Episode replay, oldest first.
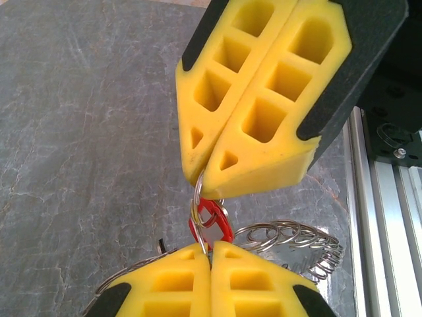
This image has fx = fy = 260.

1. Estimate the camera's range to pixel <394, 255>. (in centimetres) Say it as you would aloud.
Twenty-seven centimetres.
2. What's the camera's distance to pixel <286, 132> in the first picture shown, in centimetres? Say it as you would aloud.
Seven centimetres.
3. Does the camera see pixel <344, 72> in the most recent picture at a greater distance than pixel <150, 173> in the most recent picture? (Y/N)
N.
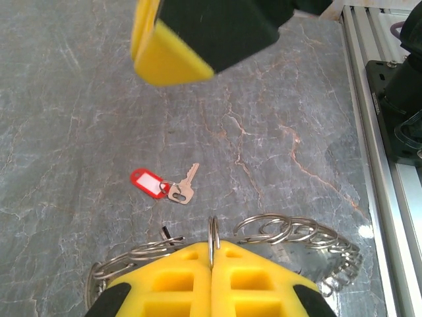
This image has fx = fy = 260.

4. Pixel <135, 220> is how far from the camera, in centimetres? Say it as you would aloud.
Twenty-five centimetres.
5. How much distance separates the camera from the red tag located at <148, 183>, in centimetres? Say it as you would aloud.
Twenty-eight centimetres.
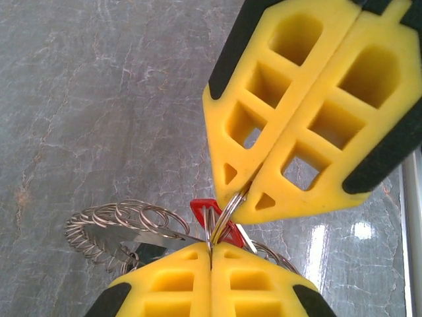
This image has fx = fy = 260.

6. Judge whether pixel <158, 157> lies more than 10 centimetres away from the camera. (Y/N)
Y.
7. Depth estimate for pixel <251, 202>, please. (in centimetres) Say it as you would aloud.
Eight centimetres.
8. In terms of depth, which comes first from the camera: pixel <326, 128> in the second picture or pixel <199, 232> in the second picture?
Pixel <199, 232> in the second picture.
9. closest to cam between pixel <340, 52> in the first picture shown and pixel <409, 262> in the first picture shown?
Pixel <340, 52> in the first picture shown.
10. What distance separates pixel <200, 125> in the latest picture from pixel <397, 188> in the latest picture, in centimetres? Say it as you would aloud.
Twenty-three centimetres.
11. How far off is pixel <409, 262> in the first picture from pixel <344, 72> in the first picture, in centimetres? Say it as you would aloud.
Twenty-nine centimetres.
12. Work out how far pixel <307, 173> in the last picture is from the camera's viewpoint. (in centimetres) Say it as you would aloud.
Twenty-nine centimetres.
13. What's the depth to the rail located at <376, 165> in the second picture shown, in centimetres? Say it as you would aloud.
Thirty centimetres.
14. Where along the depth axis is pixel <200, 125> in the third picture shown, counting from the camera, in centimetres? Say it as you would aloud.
Thirty-one centimetres.
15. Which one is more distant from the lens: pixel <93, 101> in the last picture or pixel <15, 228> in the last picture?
Pixel <93, 101> in the last picture.
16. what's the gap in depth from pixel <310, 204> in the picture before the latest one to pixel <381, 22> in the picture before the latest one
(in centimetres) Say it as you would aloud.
Twenty-three centimetres.
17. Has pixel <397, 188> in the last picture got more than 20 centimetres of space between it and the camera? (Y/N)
Y.
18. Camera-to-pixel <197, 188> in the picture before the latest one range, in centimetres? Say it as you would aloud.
Twenty-eight centimetres.
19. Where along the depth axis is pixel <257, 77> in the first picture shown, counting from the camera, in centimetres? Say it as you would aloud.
Seven centimetres.
